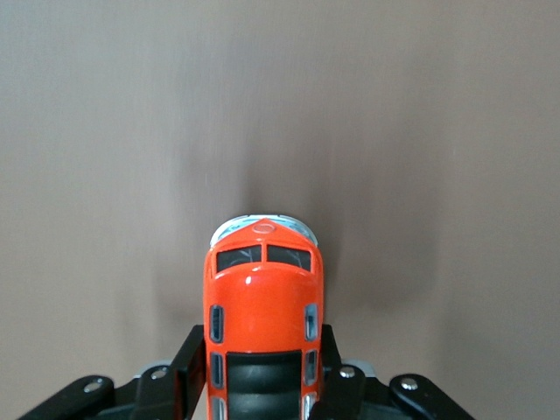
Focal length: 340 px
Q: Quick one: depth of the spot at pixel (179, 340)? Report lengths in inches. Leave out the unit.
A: 6.6
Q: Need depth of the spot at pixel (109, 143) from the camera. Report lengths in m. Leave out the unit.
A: 0.153
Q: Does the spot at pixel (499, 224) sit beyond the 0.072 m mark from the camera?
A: yes
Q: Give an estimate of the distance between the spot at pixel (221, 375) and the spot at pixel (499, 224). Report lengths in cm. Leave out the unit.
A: 15.1
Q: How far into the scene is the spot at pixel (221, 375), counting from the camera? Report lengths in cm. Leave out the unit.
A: 12.1
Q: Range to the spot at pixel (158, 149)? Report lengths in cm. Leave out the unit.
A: 15.5
